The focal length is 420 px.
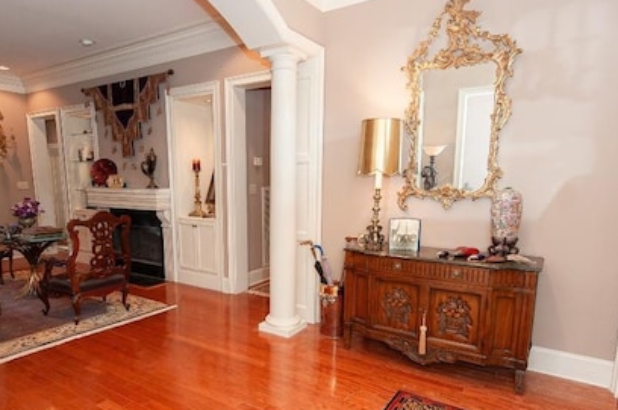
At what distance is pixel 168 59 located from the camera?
16.1 feet

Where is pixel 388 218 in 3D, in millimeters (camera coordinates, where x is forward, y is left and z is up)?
(3428, -633, -125)

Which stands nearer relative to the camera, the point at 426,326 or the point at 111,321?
the point at 426,326

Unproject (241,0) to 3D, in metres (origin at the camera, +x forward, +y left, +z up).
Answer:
(2.99, 0.47, 1.38)

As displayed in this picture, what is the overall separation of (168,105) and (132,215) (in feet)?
5.06

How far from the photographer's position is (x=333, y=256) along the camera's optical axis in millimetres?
3729

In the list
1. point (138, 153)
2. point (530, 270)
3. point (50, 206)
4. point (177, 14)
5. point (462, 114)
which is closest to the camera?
point (530, 270)

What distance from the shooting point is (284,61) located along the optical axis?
3.42 metres

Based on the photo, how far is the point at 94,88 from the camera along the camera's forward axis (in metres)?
5.49

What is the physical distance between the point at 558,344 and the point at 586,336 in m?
0.18

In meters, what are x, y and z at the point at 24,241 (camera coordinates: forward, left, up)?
(3.87, 2.77, -0.36)

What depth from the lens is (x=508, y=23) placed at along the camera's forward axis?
302cm

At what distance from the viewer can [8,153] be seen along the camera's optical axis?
6.31m

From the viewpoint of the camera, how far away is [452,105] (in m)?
3.15

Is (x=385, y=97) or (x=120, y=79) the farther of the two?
(x=120, y=79)

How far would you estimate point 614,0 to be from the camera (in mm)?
2726

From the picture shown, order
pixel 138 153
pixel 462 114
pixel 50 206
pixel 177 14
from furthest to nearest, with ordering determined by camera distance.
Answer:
pixel 50 206 → pixel 138 153 → pixel 177 14 → pixel 462 114

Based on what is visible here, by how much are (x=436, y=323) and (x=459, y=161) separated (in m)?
1.17

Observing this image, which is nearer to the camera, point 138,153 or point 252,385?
point 252,385

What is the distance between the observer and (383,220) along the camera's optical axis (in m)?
3.46

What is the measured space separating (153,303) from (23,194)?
3860 millimetres

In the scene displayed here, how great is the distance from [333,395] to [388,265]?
3.19ft

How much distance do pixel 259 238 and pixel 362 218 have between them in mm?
1940
